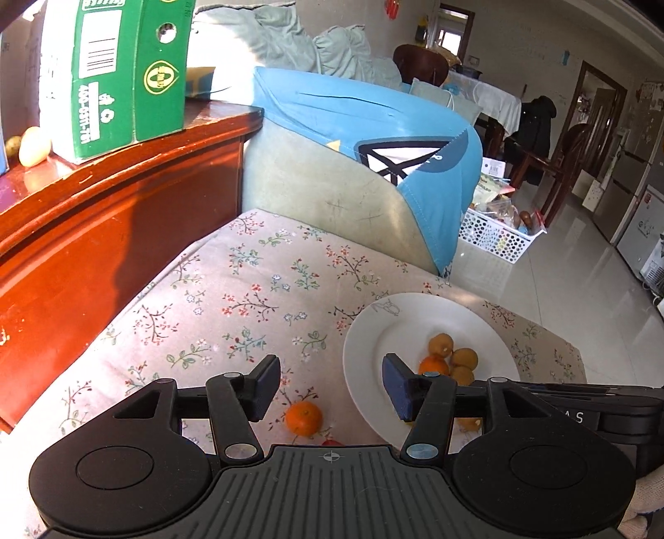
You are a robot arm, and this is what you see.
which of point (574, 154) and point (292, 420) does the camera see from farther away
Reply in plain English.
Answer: Checking point (574, 154) against point (292, 420), the farther from the camera turns out to be point (574, 154).
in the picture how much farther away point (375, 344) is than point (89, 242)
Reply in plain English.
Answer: The range offset of point (375, 344) beyond point (89, 242) is 0.092 m.
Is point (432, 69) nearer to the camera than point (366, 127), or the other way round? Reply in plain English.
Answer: Weighing point (366, 127) against point (432, 69) for camera distance, the nearer is point (366, 127).
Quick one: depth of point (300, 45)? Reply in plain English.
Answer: Point (300, 45) lies at roughly 0.710 m from the camera.
